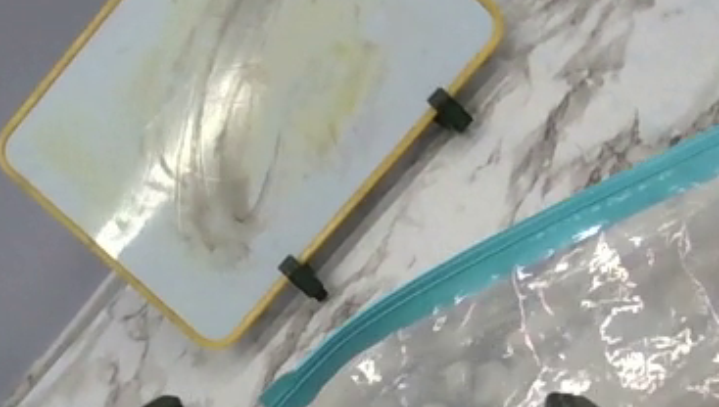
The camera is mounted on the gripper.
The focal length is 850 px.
**What's the depth of pixel (x=239, y=177) in this frame (cm)? No need to be exact. Say it as you would aloud.**
Fifty-seven centimetres.

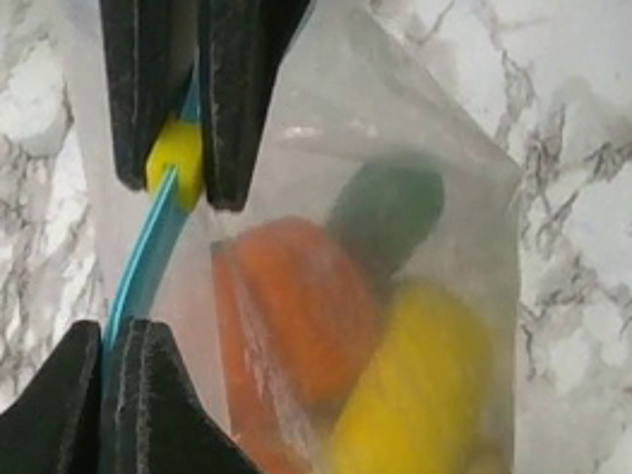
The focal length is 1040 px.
**What's the depth of pixel (x=66, y=63) in this frame (cm)? No need to be exact. Say it as you would aloud.**
Fifty-five centimetres.

